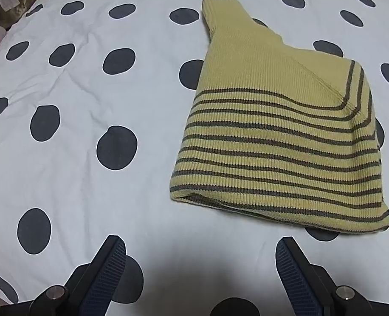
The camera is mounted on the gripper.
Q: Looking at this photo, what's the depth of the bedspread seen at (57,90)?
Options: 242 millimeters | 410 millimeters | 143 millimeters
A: 410 millimeters
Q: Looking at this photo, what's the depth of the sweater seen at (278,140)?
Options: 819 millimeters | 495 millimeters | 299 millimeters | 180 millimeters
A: 299 millimeters
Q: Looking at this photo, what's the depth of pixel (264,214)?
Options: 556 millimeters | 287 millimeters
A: 287 millimeters
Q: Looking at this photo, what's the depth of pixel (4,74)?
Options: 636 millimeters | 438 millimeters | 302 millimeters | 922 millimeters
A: 438 millimeters
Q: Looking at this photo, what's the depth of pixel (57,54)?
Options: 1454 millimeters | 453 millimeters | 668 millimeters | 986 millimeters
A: 453 millimeters
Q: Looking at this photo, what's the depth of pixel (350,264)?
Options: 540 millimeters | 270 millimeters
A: 270 millimeters
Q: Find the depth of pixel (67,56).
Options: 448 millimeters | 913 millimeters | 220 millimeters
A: 448 millimeters
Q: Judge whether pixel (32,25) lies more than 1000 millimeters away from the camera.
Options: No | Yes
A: No
